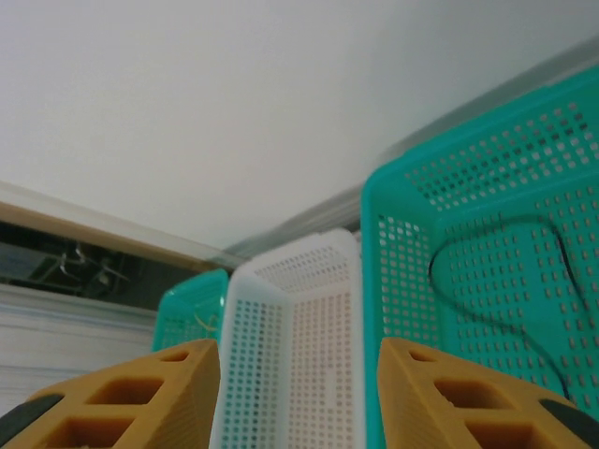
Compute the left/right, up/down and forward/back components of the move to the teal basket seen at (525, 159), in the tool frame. 22.3 centimetres to the right / 3.6 centimetres down / 28.8 centimetres forward
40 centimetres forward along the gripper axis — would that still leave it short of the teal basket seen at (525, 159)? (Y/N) N
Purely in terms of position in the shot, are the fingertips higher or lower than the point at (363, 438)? higher
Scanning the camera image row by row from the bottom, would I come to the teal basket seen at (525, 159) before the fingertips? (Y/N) N
